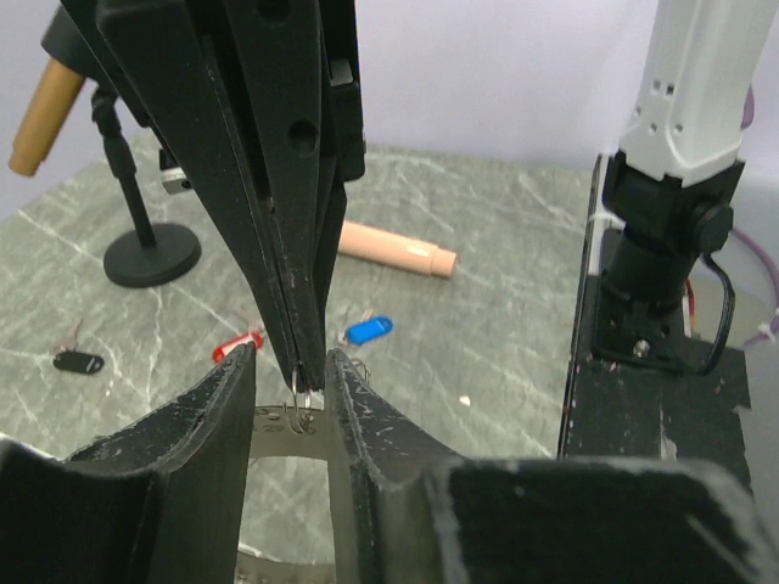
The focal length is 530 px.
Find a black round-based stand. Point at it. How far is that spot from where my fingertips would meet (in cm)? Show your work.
Where the fingertips would meet: at (289, 357), depth ≈ 14.9 cm
Black round-based stand: at (143, 267), depth ≈ 57.8 cm
Ahead = object depth − fingertip depth = 57.8 − 14.9 = 42.9 cm
Right of the fingertips ≈ -17.9 cm
Down from the fingertips ≈ -4.9 cm
Total distance = √(ahead² + right² + down²) = √(42.9² + (-17.9)² + (-4.9)²) = 46.7 cm
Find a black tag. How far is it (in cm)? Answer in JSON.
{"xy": [74, 361], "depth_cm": 49.0}
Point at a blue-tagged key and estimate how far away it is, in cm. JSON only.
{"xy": [364, 331], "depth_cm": 48.8}
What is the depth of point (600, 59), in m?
0.638
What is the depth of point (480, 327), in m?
0.487
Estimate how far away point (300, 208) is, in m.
0.149
